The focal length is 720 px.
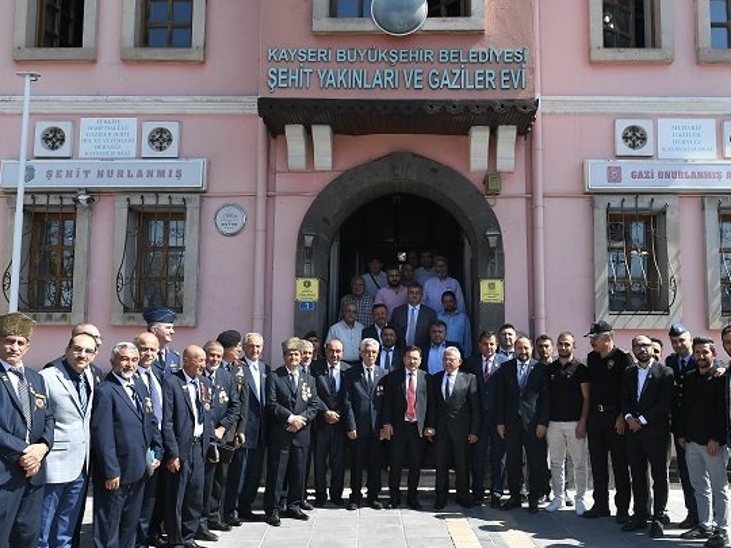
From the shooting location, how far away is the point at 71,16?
1116 centimetres

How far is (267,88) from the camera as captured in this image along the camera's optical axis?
910 cm

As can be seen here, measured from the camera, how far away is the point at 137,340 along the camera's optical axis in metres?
5.92

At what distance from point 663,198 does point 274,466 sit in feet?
19.8

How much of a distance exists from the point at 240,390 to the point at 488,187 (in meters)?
4.39

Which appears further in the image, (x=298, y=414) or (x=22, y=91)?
(x=22, y=91)

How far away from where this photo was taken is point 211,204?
981 centimetres

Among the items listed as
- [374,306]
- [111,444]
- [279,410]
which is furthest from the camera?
[374,306]

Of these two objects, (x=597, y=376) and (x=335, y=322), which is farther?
(x=335, y=322)

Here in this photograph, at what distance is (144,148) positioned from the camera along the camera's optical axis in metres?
9.89

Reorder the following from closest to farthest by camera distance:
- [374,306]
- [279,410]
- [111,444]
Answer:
[111,444]
[279,410]
[374,306]

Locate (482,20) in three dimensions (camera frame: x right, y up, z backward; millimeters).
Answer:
(1467, 3160, -9068)

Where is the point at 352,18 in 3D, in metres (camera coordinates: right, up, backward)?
(-0.16, 3.29, -9.43)

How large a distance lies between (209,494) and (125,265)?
411cm

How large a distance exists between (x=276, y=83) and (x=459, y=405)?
4529 mm

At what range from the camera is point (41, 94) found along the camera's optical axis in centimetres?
1005

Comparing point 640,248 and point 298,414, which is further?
point 640,248

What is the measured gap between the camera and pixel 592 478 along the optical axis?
8179 mm

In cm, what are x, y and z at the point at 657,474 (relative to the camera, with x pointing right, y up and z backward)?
(288, -198, -695)

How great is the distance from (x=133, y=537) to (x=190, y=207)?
512 centimetres

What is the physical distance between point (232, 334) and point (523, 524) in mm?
3461

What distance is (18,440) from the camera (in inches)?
185

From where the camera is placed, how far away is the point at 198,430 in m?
6.28
